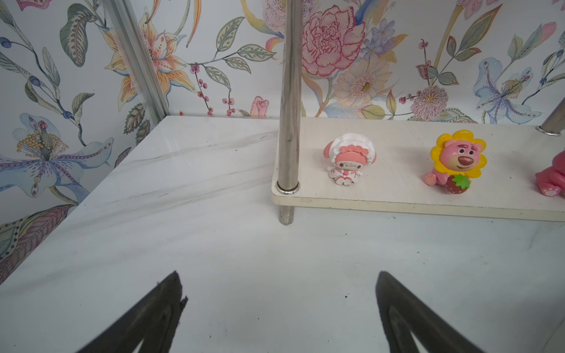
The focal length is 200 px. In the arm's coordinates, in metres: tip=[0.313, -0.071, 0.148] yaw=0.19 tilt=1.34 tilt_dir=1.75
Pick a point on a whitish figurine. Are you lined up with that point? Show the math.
Whitish figurine: at (348, 162)
Spot straight below the gripper: (277, 351)
Error right in the picture ≈ 0.079 m
Error up in the picture ≈ 0.137 m
Picture right, in the arm's axes = (cos(yaw), sin(yaw)) = (cos(0.19), sin(0.19)) = (0.982, 0.189)
Picture up, in the arm's axes = (-sin(yaw), cos(yaw)) = (-0.189, 0.982)
Move = error right × picture right + error up × picture up = 0.079 × (0.982, 0.189) + 0.137 × (-0.189, 0.982) = (0.052, 0.149) m
New position = tip + move = (0.313, -0.071) + (0.052, 0.149) = (0.365, 0.078) m
Length of the move = √(0.052² + 0.149²) = 0.158 m
Lined up (within 0.02 m)? 0.158 ≥ 0.02, so no
